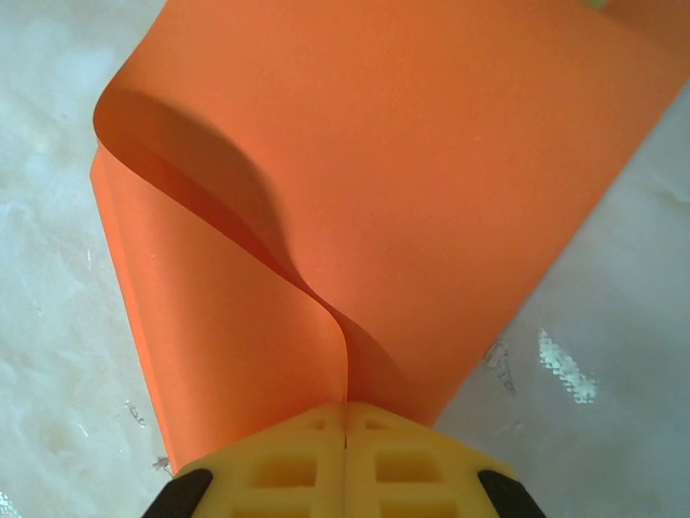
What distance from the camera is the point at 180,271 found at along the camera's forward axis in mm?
94

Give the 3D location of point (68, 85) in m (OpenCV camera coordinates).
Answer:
(-0.062, -0.040, 0.093)

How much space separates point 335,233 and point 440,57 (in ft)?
0.131

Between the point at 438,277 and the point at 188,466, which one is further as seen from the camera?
the point at 438,277

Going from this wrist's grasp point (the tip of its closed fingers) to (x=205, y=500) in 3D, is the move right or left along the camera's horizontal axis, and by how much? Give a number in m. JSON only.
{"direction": "left", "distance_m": 0.019}

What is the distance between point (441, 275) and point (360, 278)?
0.054ft

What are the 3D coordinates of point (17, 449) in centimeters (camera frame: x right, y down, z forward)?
(-8.5, 4.8, 10.8)

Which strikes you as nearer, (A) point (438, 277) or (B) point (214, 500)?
(B) point (214, 500)

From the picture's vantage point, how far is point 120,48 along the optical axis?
0.297 feet

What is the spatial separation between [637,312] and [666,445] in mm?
28

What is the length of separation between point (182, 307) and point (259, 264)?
0.066ft

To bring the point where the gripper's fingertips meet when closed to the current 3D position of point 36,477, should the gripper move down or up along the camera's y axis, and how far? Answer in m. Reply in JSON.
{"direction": "down", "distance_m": 0.020}

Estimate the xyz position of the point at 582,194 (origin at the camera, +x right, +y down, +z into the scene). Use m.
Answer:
(0.045, -0.013, 0.081)

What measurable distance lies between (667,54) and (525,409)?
0.235 ft

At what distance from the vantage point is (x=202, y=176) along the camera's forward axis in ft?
0.301

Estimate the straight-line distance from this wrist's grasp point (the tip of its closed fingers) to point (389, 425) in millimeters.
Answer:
18

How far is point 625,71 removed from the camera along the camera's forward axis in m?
0.076

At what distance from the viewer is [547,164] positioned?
3.18 inches

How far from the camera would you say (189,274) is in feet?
0.307

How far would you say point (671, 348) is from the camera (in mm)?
81

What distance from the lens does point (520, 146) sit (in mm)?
81

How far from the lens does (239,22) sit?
8.6cm

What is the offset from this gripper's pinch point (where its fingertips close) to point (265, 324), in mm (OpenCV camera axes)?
(-18, -22, 0)

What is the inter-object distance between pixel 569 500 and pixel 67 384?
4.67 inches
